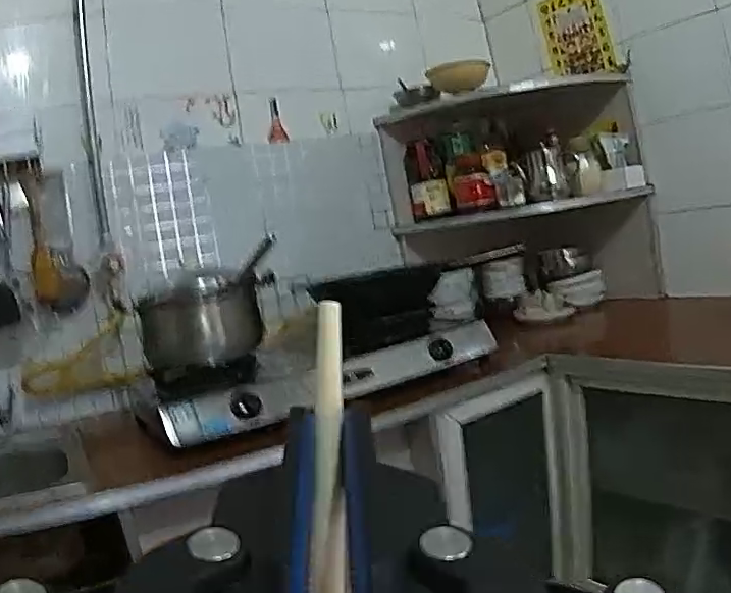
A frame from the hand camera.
1. Let me know the depth of the spot at pixel (378, 45). Round it. Don't use digits.
One hundred eighty-three centimetres
2. How far back from the lens is the spot at pixel (377, 236)? Round it. Don't use digits.
One hundred eighty-two centimetres
3. How far is the spot at pixel (145, 572) from the spot at pixel (377, 236)? Round it. Don't use digits.
One hundred seventy-six centimetres
4. Depth difference? the spot at pixel (711, 61) vs. the spot at pixel (145, 572). Round it. Don't use digits.
One hundred thirty centimetres
5. How far into the scene is the spot at pixel (373, 536), counting from the camera? Round it. Don't use digits.
Nine centimetres
6. Tell me how far into the scene the spot at pixel (195, 387) sits, measured from the camera. Round it. Don't use digits.
One hundred ten centimetres
